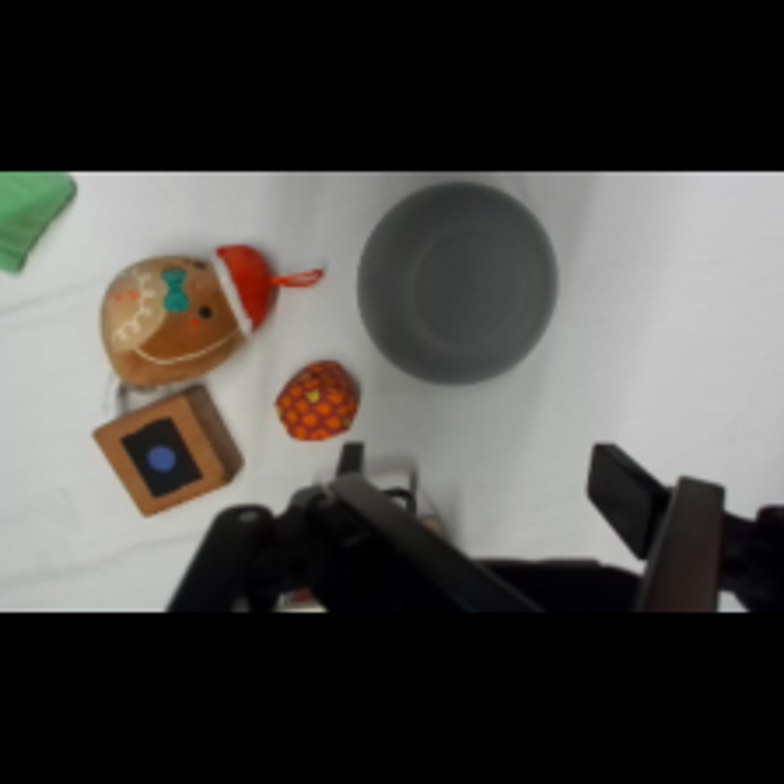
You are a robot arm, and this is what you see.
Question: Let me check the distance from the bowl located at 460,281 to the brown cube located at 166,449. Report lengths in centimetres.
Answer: 28.1 centimetres

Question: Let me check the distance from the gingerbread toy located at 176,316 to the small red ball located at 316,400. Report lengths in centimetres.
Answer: 11.8 centimetres

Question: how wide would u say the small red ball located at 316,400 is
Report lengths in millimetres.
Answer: 67 millimetres

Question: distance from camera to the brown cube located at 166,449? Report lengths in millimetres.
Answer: 362 millimetres

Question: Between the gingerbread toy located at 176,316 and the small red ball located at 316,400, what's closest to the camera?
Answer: The gingerbread toy

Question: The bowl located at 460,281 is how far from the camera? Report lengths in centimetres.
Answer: 32.0 centimetres

